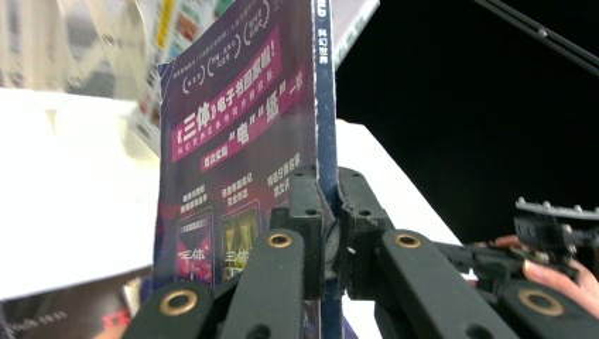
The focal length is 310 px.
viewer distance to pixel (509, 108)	106 centimetres.
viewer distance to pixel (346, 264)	9 centimetres.
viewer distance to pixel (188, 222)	22 centimetres.
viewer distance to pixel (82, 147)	32 centimetres.
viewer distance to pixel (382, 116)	142 centimetres.
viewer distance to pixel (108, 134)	35 centimetres.
